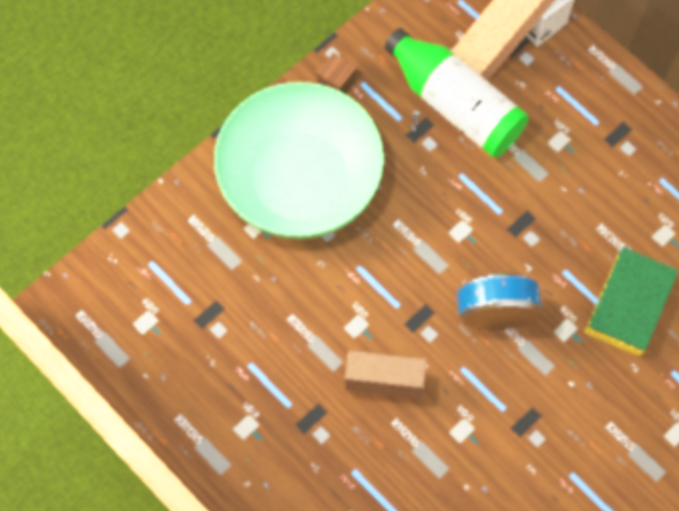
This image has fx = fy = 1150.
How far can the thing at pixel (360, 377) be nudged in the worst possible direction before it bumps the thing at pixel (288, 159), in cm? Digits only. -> 13.0
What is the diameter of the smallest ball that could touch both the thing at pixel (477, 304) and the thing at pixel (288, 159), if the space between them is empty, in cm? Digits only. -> 13.4
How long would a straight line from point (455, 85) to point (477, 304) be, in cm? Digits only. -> 25.8
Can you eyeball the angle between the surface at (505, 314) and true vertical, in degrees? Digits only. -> 1
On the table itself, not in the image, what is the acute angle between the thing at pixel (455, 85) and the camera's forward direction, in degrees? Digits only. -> 44
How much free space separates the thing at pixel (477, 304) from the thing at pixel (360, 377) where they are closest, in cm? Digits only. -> 5.7
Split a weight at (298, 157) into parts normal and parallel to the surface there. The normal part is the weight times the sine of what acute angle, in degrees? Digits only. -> 90
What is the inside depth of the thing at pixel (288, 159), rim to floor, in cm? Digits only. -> 4.5
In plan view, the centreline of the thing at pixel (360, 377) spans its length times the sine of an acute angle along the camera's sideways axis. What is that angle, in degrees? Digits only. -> 80
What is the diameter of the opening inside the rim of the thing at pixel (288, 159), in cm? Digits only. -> 17.5
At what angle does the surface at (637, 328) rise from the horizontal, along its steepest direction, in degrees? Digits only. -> 0
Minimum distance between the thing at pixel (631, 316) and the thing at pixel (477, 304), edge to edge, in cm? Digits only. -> 5.5
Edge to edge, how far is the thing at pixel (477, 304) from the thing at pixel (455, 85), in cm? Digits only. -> 15.7
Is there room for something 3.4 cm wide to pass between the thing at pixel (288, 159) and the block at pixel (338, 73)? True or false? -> false
